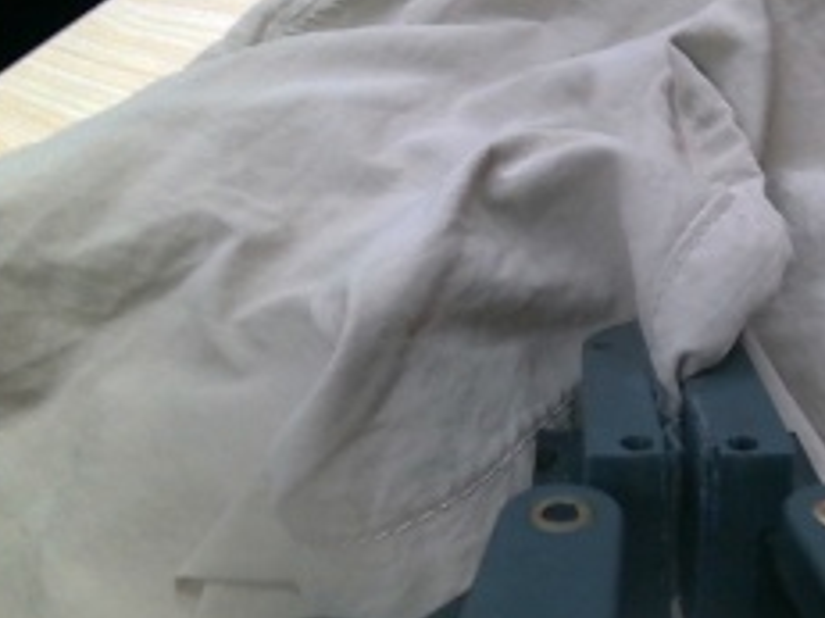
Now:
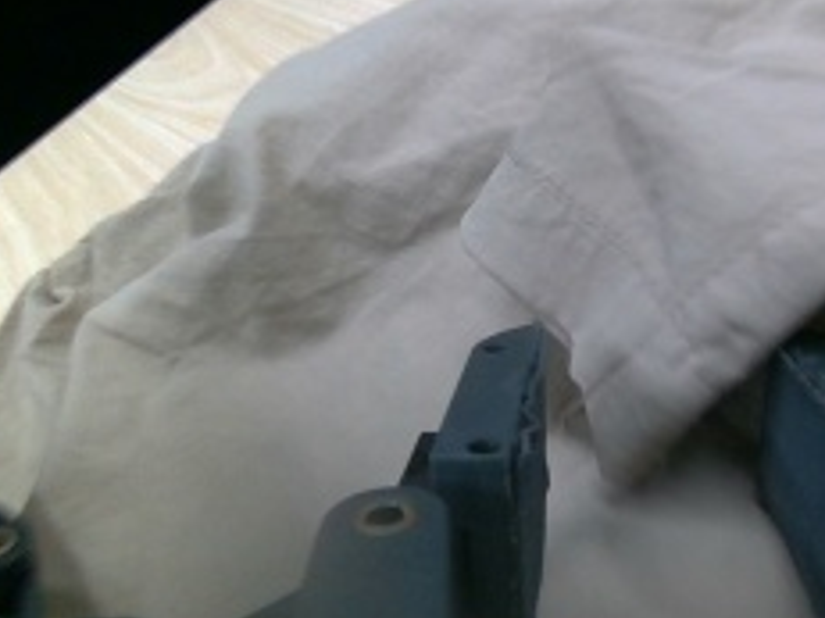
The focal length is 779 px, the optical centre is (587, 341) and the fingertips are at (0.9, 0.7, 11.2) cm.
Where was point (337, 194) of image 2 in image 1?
[41, 275]
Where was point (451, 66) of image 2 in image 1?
[151, 158]
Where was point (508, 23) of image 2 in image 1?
[205, 120]
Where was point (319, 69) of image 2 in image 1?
[27, 163]
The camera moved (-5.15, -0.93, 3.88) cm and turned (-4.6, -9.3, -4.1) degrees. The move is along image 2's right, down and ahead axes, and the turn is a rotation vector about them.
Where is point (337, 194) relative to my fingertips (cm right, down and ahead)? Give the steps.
Same point in image 1: (41, 275)
Lens distortion: small
Without the rotation = (41, 275) rotated by (4.6, 9.3, 4.1) degrees = (214, 189)
Parallax in x = 214 - 337 = -123 px
Pixels from centre = 214 - 587 = -373 px
Depth = (focal length · move right - pixels from centre · move ahead) / parallax = (779 · (-5.15) - (-373) · 3.88) / (-123) = (-4011.85 - (-1447.24)) / (-123) = -2564.61 / (-123) = 20.9 cm
Right of the camera = (x - centre x) · depth / focal length = (337 - 587) · 20.9 / 779 = -6.7 cm
Down from the camera = (y - centre y) · depth / focal length = (194 - 341) · 20.9 / 779 = -3.9 cm
From the fingertips = (right, down, depth) - fingertips = (-6.7, -3.9, 20.9) - (0.9, 0.7, 11.2) = (-7.6, -4.6, 9.7) cm
Between the fingers? no
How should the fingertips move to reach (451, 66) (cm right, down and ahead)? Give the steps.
Same point in image 1: (151, 158)
Lens distortion: small
Without the rotation = (151, 158) rotated by (4.6, 9.3, 4.1) degrees = (312, 81)
Parallax in x = 312 - 451 = -139 px
Pixels from centre = 312 - 587 = -275 px
Depth = (focal length · move right - pixels from centre · move ahead) / parallax = (779 · (-5.15) - (-275) · 3.88) / (-139) = (-4011.85 - (-1067)) / (-139) = -2944.85 / (-139) = 21.2 cm
Right of the camera = (x - centre x) · depth / focal length = (451 - 587) · 21.2 / 779 = -3.7 cm
Down from the camera = (y - centre y) · depth / focal length = (66 - 341) · 21.2 / 779 = -7.5 cm
From the fingertips = (right, down, depth) - fingertips = (-3.7, -7.5, 21.2) - (0.9, 0.7, 11.2) = (-4.6, -8.2, 10.0) cm
Between the fingers? no
